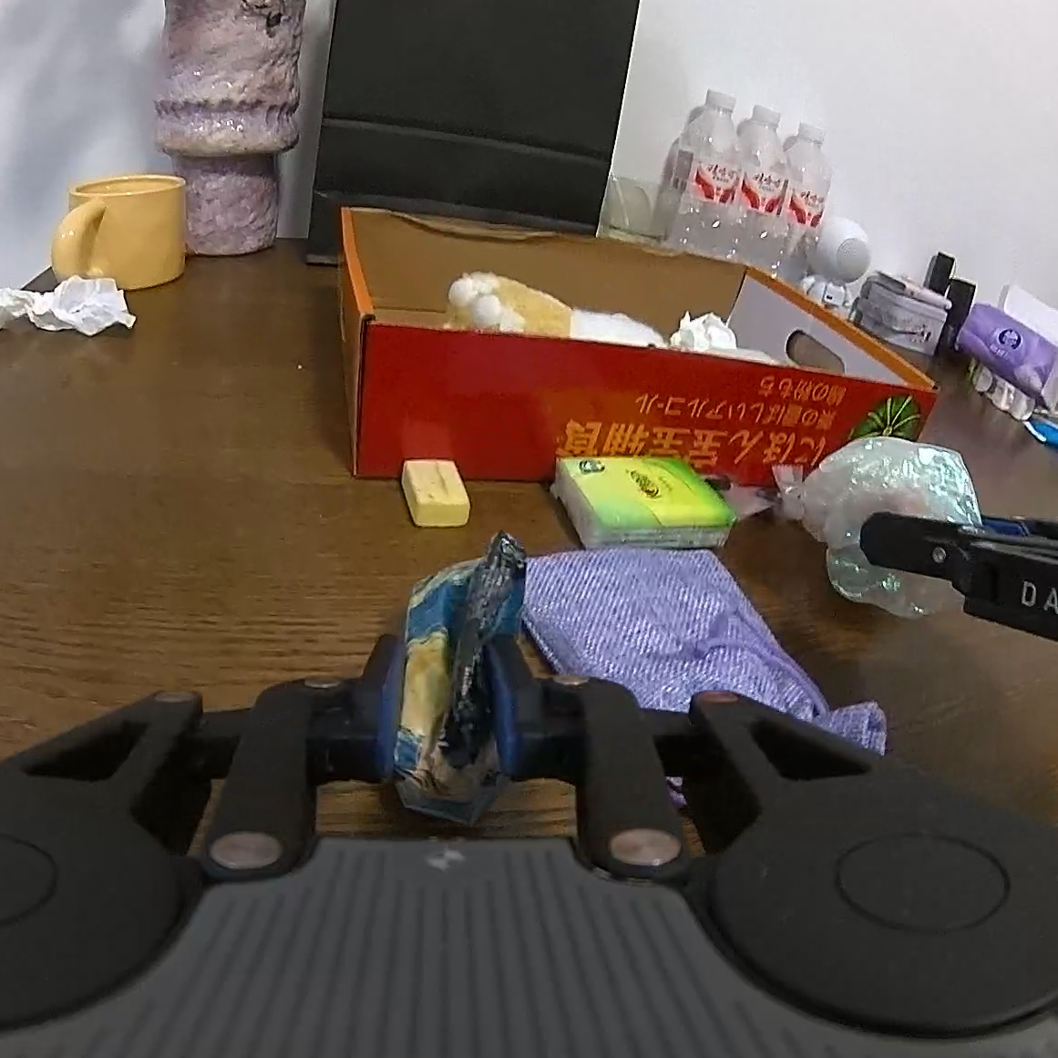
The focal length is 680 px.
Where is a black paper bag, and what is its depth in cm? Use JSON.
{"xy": [479, 75], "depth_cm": 49.9}
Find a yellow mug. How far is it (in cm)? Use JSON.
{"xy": [124, 230], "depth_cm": 43.2}
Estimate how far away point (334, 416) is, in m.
0.332
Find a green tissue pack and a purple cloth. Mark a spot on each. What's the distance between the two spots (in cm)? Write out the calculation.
Green tissue pack: pixel (643, 503), depth ≈ 26.4 cm
Purple cloth: pixel (662, 631), depth ≈ 20.4 cm
Offset in the image plane ≈ 4.0 cm
Depth offset = 26.4 - 20.4 = 6.0 cm
Distance = √(offset in the image plane² + depth offset²) = √(4.0² + 6.0²) = 7.2 cm
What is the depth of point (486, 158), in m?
0.537
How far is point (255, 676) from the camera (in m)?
0.193
